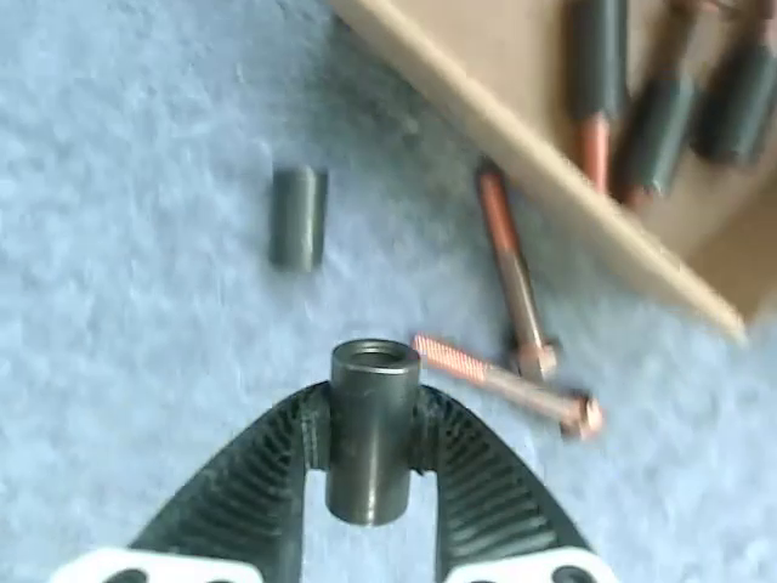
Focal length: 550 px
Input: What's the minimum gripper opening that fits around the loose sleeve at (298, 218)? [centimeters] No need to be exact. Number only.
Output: 2
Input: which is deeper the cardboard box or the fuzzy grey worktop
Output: fuzzy grey worktop
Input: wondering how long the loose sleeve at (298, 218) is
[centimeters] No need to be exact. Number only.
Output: 3
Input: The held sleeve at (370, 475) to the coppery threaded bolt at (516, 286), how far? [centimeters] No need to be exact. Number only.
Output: 10
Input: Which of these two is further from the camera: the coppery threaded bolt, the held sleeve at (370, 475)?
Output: coppery threaded bolt
